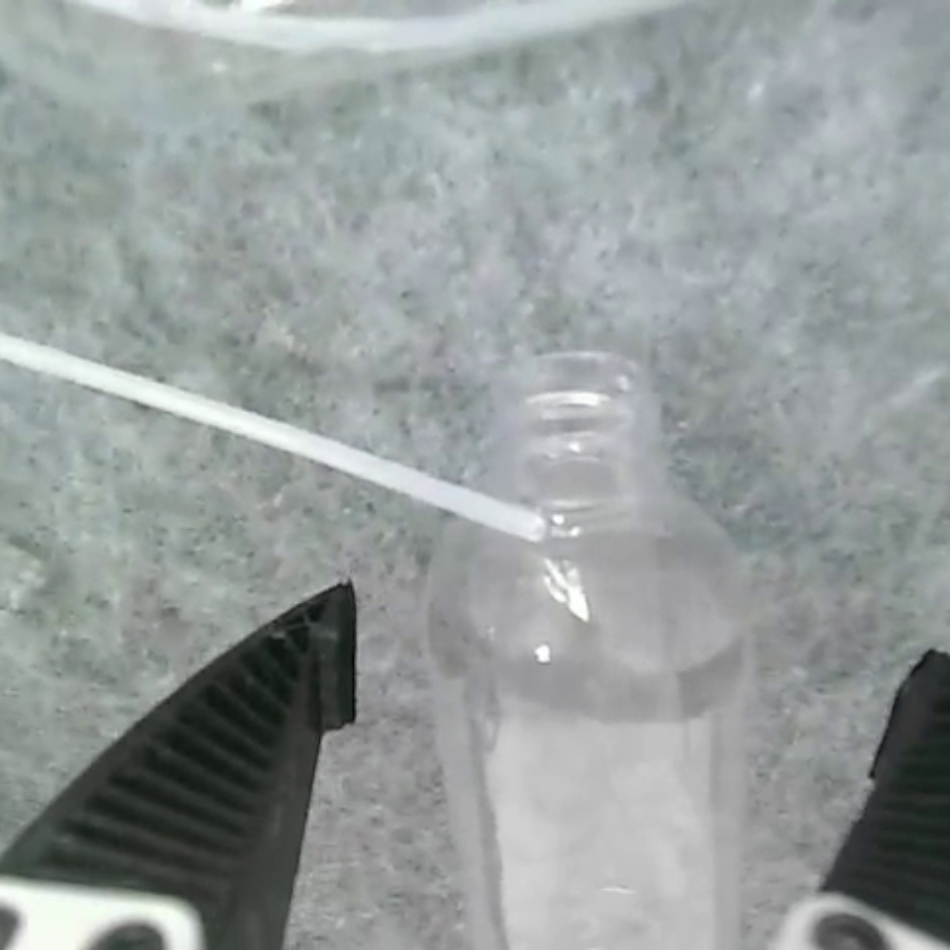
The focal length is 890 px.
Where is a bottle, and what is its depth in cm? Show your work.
Pixel: (588, 648)
Edge pixels: (428, 651), (749, 651)
Apparent size = 749 − 428 = 321 px
Physical size ≈ 5.2 cm
Depth = focal length × physical size ÷ apparent size = 890 × 5.2 ÷ 321 = 14.4 cm
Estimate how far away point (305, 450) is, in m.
0.131
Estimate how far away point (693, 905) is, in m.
0.167
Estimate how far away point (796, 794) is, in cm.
15.6
